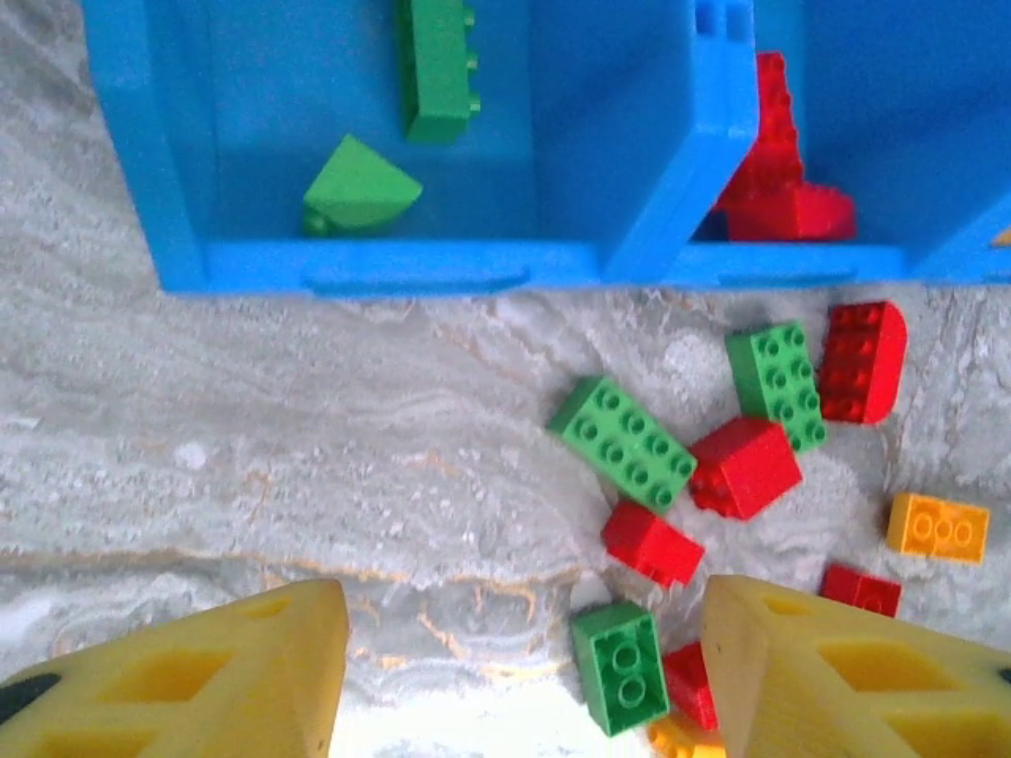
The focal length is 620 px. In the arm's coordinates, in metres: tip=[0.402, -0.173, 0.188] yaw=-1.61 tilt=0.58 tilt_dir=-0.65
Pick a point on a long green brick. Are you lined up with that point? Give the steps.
Long green brick: pixel (616, 640)
Where the gripper would land: (374, 475)
Gap right in the image ≈ 0.102 m
Gap up in the image ≈ -0.075 m
Image right, in the arm's axes = (cos(yaw), sin(yaw)) = (cos(-1.61), sin(-1.61)) = (-0.039, -0.999)
Image up, in the arm's axes = (-sin(yaw), cos(yaw)) = (0.999, -0.039)
Move = gap right × image right + gap up × image up = 0.102 × (-0.039, -0.999) + (-0.075) × (0.999, -0.039) = (-0.079, -0.099) m
New position = tip + move = (0.402, -0.173) + (-0.079, -0.099) = (0.323, -0.272) m
Length of the move = √((-0.079)² + (-0.099)²) = 0.127 m
Lined up (within 0.02 m)? 0.127 ≥ 0.02, so no
